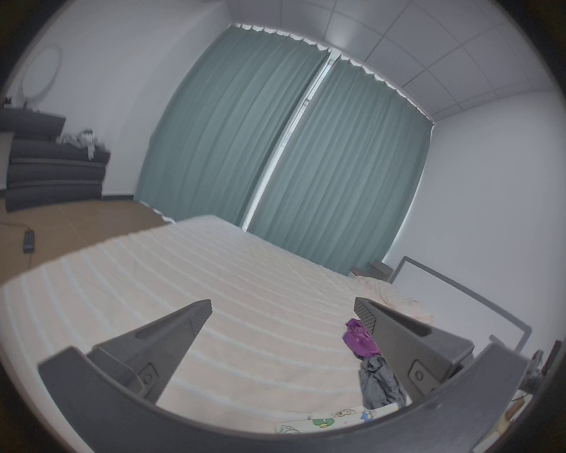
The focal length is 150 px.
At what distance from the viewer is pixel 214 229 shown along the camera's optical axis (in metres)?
1.004

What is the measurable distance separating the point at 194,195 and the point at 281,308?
158.4 centimetres

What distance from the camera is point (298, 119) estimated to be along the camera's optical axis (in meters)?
1.406

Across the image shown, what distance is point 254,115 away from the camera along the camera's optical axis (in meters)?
1.392

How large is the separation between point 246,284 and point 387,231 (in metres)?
1.852

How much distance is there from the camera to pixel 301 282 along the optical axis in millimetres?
844

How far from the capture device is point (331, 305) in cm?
72.8

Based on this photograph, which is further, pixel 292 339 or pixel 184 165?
pixel 184 165

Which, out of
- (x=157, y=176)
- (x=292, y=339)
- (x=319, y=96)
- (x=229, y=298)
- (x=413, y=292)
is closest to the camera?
(x=292, y=339)

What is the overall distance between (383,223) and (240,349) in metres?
1.956

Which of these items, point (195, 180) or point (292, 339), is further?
point (195, 180)

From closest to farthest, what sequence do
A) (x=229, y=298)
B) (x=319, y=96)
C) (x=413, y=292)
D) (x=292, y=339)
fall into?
(x=292, y=339) → (x=229, y=298) → (x=413, y=292) → (x=319, y=96)

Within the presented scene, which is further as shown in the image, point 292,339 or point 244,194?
point 244,194

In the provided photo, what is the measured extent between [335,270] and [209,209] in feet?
5.389

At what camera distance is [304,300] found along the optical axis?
68.2 centimetres

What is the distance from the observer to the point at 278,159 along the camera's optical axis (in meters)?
1.495

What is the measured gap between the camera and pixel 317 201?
1.606 metres

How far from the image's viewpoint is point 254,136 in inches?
57.02

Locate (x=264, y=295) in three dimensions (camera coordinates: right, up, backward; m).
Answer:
(-0.071, -0.282, -0.586)

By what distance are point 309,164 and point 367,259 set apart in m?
1.375

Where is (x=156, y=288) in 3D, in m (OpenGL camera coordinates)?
(-0.364, -0.178, -0.345)

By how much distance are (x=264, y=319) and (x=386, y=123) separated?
2268mm

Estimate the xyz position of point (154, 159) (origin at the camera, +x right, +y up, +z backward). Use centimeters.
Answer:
(-156.6, 81.9, -144.9)
